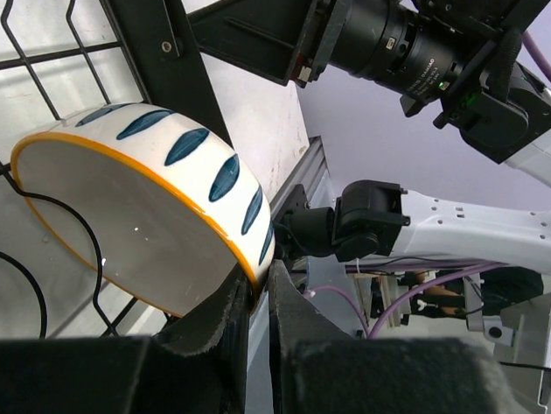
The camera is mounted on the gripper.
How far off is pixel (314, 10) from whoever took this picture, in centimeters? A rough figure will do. Estimated at 21 centimeters.
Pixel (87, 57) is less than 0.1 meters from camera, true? No
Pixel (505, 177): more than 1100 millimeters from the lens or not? No
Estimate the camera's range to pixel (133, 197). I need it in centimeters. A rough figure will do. Maybe 16 centimeters.
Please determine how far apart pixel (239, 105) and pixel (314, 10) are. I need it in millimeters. Around 199 millimeters.
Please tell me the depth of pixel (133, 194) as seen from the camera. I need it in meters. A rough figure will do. The depth is 0.16 meters.
